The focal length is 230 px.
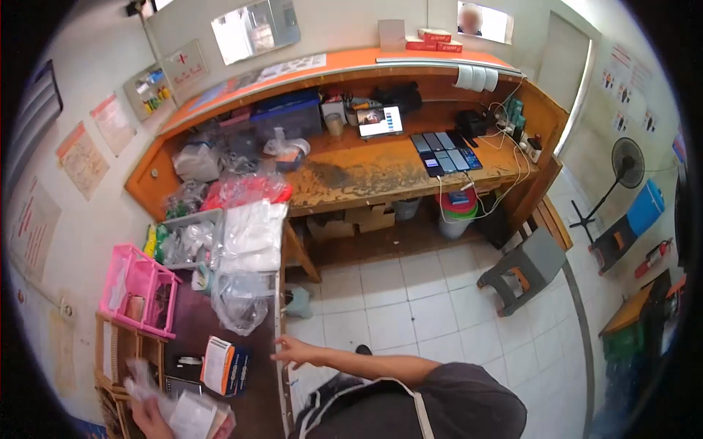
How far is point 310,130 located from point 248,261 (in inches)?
33.37

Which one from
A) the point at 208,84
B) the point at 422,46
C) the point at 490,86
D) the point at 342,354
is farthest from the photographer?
the point at 208,84

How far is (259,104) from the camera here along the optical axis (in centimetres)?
110.1

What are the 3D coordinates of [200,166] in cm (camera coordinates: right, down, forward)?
(-88.5, -29.3, 108.4)

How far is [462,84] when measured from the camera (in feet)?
2.93

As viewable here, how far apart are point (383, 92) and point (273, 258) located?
114.9cm

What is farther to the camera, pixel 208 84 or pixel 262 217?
pixel 208 84

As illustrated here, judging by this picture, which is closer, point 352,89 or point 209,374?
point 209,374

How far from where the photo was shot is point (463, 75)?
857mm

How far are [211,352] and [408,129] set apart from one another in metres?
1.41

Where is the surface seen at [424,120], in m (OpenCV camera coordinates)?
(0.447, -0.587, 1.227)

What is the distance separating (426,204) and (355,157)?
0.76 m

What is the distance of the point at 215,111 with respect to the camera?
0.88 metres

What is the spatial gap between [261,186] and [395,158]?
0.68 meters

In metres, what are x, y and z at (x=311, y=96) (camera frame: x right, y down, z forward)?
(-0.225, -0.682, 1.130)

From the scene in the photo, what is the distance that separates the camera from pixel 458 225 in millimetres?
1373

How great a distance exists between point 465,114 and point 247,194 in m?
1.34

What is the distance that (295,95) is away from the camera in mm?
1099

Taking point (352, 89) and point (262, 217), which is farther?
point (352, 89)

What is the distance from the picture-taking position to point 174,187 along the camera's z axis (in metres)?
1.04

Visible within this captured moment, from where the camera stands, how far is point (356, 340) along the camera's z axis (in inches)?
53.12

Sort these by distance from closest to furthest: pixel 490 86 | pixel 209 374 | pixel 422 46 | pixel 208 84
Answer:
pixel 209 374, pixel 490 86, pixel 422 46, pixel 208 84

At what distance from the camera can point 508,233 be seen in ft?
4.63
